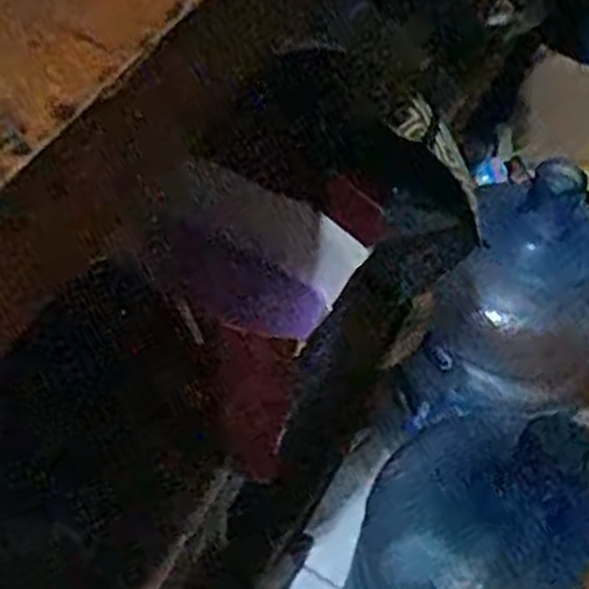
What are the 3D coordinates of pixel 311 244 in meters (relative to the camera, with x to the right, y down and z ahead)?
(0.014, -0.038, 0.671)

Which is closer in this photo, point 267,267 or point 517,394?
point 267,267

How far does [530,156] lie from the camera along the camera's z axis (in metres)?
1.421

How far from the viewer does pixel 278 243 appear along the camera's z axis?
64.7 cm

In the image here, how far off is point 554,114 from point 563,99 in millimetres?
27

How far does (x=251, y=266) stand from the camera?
64.0cm

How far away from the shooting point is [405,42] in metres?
0.739

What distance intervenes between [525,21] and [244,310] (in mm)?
680

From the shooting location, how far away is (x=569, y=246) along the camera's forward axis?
98.1 cm

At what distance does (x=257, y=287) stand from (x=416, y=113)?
22.7 cm

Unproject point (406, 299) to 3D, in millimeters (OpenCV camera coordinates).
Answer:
(99, 5, 763)

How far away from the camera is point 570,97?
1.410 m

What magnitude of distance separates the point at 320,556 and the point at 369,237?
23.03 inches

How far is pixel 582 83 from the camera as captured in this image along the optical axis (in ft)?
4.618

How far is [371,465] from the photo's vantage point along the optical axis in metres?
1.195

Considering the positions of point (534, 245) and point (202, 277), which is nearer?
point (202, 277)

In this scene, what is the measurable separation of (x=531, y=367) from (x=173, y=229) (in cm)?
57.1

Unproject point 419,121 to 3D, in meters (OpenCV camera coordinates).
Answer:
(0.108, -0.147, 0.758)

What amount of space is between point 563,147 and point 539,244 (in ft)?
1.771

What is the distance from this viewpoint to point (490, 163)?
1400 mm
